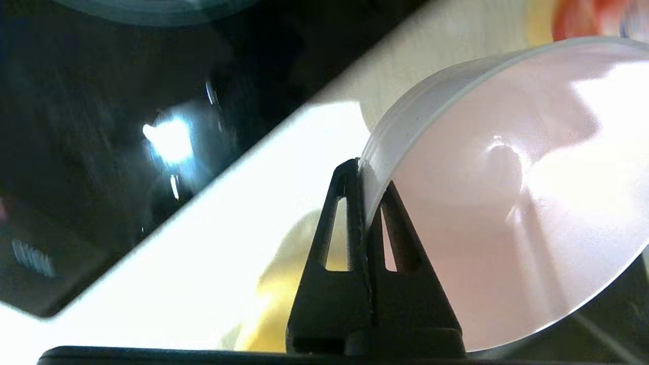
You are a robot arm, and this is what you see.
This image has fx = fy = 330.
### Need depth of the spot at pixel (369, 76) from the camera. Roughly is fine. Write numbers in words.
Nineteen centimetres

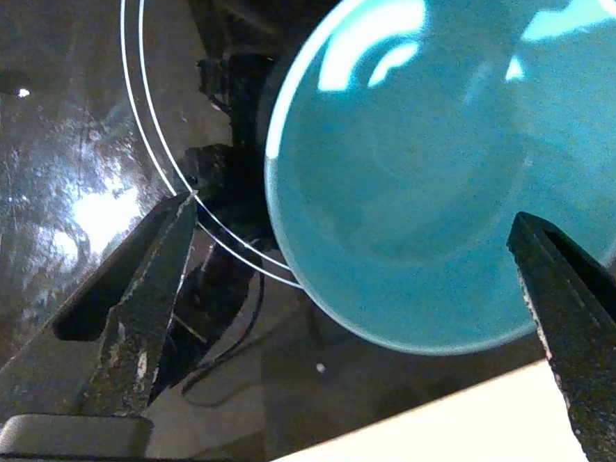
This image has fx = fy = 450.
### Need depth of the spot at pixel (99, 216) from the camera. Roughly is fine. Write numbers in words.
Sixteen centimetres

